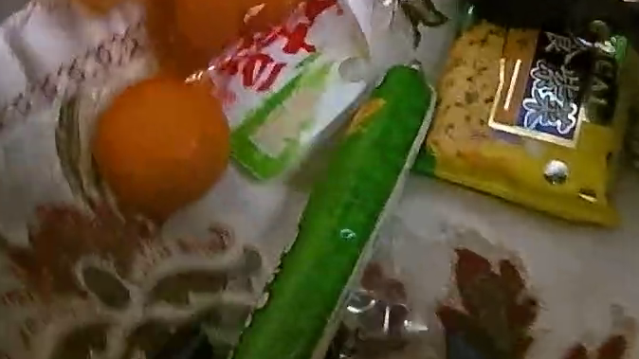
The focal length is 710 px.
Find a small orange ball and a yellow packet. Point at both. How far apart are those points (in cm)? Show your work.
Small orange ball: pixel (159, 141), depth ≈ 16.1 cm
Yellow packet: pixel (536, 124), depth ≈ 17.4 cm
Offset across the image ≈ 9.2 cm
Depth offset = 17.4 - 16.1 = 1.3 cm
Straight-line distance = √(offset across the image² + depth offset²) = √(9.2² + 1.3²) = 9.3 cm
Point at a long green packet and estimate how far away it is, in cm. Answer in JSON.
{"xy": [318, 266], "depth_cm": 14.9}
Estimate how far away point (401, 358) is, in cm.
16.6
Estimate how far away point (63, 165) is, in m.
0.172
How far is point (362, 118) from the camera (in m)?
0.170
